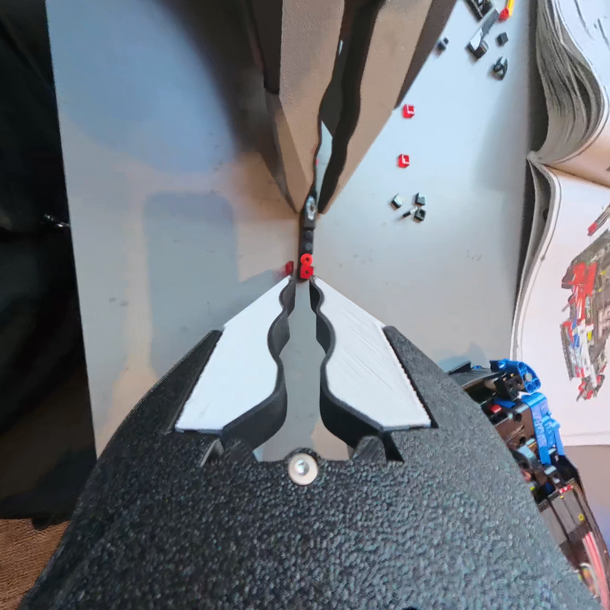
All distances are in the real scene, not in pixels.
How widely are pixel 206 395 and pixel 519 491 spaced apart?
7.4 cm

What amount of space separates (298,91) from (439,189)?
14.6cm

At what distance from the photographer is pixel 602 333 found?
10.43 inches

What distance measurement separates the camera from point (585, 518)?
0.154 metres

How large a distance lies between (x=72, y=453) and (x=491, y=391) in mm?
331

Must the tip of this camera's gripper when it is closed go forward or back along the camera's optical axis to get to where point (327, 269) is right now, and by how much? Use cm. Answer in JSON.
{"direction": "forward", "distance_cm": 2.3}

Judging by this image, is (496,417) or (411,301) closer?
(496,417)

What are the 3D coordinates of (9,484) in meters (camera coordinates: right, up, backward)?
(-0.222, -0.135, -0.192)

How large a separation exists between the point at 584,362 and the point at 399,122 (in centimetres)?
29.6

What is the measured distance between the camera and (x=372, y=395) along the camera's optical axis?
0.071 meters

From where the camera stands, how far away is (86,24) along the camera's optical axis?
13.3 cm

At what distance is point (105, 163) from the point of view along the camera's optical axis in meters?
0.136

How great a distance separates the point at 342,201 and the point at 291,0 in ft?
0.329

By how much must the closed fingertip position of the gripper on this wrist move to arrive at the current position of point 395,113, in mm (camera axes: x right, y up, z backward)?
(68, 130, -40)

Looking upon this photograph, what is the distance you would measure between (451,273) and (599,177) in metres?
0.168

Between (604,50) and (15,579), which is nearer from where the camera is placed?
(604,50)

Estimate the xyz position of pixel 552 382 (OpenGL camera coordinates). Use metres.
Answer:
(0.236, -0.074, -0.244)

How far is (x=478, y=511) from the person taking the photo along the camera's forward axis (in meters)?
0.046

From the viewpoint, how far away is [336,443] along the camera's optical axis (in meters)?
0.178

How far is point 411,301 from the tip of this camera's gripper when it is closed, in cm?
9.5

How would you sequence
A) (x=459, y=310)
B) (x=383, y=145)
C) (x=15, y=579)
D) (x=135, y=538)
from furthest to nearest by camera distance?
(x=15, y=579)
(x=459, y=310)
(x=383, y=145)
(x=135, y=538)

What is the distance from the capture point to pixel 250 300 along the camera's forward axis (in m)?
0.160

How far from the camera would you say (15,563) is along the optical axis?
0.650 metres

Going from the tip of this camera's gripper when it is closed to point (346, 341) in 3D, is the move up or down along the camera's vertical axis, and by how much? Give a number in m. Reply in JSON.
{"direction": "down", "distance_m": 0.027}

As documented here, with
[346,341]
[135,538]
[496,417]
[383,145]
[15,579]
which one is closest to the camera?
[135,538]

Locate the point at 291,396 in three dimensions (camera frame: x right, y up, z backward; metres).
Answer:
(-0.009, -0.060, -0.168)
